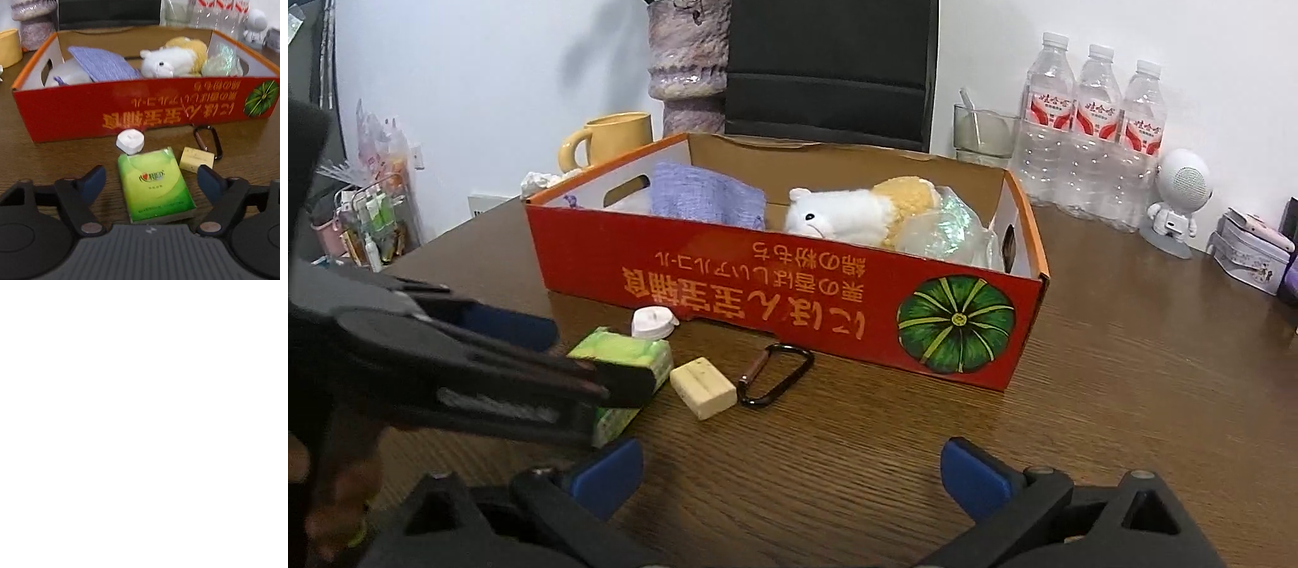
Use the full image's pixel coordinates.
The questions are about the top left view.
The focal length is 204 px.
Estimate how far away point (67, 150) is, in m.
0.204
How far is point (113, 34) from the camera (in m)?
0.364
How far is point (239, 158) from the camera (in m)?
0.209
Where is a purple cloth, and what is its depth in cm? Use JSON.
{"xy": [104, 64], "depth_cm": 25.1}
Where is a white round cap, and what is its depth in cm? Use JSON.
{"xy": [129, 141], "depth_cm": 20.8}
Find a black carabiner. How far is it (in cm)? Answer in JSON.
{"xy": [209, 140], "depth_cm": 22.9}
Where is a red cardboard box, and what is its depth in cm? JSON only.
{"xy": [153, 109], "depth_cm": 21.1}
